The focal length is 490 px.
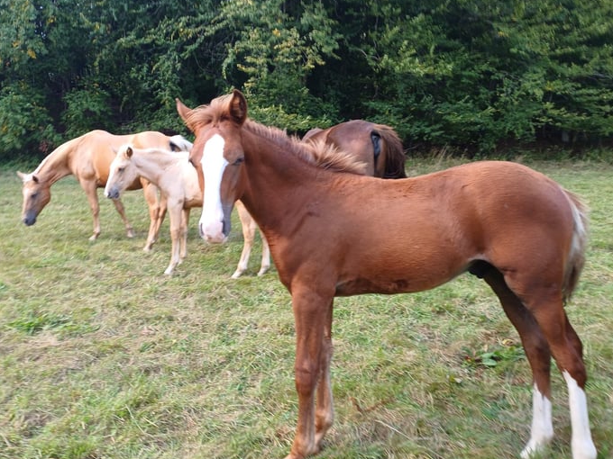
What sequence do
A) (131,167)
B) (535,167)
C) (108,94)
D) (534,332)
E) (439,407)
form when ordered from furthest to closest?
(108,94) > (535,167) > (131,167) > (439,407) > (534,332)

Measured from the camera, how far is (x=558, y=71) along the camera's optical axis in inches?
591

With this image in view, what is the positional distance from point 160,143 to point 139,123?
10.1 m

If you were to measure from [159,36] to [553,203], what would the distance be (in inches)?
594

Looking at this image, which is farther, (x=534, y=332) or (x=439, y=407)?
(x=439, y=407)

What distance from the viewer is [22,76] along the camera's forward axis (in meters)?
16.8

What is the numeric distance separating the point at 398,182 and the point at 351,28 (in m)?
14.8

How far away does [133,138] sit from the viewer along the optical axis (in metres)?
7.81

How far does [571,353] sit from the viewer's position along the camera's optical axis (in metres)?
2.18

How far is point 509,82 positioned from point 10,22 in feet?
49.9

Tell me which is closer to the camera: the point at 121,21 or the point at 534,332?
the point at 534,332

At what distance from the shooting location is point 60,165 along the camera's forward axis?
311 inches

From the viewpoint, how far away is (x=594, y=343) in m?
3.40

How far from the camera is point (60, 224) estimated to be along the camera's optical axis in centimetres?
821

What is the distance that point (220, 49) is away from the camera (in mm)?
15756

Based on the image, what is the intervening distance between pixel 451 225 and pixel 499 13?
15441mm

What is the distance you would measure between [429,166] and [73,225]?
31.4 feet

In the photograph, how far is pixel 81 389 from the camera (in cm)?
321

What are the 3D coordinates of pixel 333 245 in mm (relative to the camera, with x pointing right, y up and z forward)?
(126, -75, 2296)

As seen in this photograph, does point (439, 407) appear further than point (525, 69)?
No

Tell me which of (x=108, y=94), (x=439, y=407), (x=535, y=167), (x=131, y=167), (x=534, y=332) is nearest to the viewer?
(x=534, y=332)

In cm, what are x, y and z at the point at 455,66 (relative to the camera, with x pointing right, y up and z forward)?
(468, 512, 1524)

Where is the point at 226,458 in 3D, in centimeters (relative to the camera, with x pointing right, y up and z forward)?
(-41, -118, 250)
